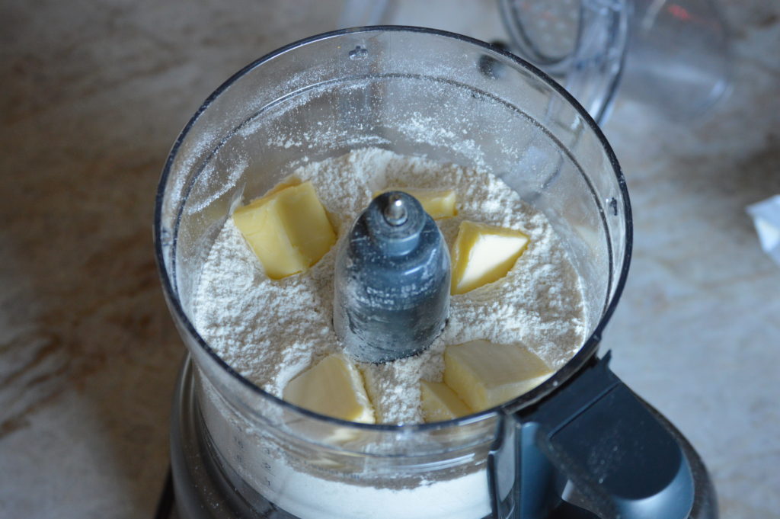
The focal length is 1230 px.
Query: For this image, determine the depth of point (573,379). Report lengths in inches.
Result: 18.7 in
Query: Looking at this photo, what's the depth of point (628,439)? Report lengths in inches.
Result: 18.1 in
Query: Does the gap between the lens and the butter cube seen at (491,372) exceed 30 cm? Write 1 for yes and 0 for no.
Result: 1
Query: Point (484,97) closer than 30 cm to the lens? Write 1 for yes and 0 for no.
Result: 0
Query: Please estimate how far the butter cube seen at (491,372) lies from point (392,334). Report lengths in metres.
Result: 0.045 m
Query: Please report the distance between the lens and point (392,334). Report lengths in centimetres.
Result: 52.1 cm
